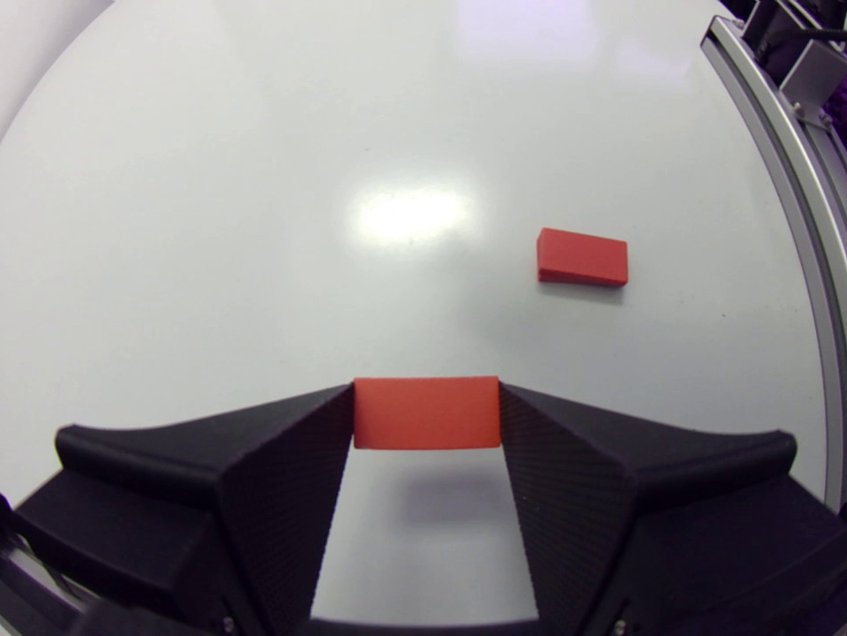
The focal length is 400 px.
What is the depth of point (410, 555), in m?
0.138
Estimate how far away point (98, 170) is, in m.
0.230
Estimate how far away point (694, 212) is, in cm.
18.3
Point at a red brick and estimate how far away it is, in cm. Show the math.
Position in the image: (425, 424)
Edges: (426, 377), (426, 450)
Size in pixels = 450 − 377 = 73 px
Real size ≈ 2.7 cm
Depth = focal length × real size / size in pixels = 400 × 2.7 / 73 = 14.8 cm
